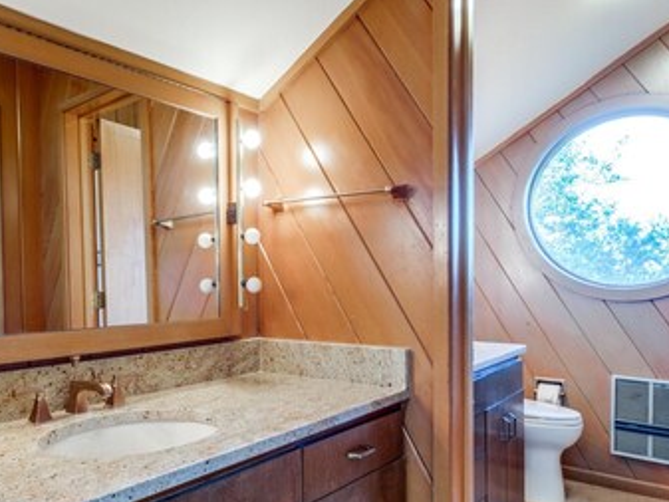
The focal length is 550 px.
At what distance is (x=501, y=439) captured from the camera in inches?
98.1

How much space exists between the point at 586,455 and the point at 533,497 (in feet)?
1.65

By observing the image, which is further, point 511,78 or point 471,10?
point 511,78

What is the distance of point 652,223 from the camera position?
330 centimetres

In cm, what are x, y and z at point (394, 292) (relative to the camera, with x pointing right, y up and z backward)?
(17, -14, -182)

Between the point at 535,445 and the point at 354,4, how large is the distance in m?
2.33

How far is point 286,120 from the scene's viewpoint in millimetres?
2095

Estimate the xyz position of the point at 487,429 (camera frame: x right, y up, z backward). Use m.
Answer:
(0.59, -0.73, -2.34)

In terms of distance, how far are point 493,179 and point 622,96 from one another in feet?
2.47

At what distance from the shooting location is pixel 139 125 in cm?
176

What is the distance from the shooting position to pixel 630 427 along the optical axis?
10.6ft

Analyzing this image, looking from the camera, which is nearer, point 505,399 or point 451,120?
point 451,120

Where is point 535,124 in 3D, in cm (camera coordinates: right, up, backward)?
(112, 72, -351)

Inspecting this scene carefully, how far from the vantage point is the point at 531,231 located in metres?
3.52

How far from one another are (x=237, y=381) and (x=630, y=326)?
2.33 m

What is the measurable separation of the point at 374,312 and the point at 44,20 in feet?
4.30

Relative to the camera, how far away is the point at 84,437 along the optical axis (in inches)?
52.1

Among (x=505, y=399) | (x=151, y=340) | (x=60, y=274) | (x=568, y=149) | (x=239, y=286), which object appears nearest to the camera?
(x=60, y=274)

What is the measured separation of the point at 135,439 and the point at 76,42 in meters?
1.15

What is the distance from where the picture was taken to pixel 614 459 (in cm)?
328

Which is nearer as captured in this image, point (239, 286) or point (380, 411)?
point (380, 411)

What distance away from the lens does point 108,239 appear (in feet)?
5.33

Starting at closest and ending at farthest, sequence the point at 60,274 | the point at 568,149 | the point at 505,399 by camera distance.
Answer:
the point at 60,274
the point at 505,399
the point at 568,149
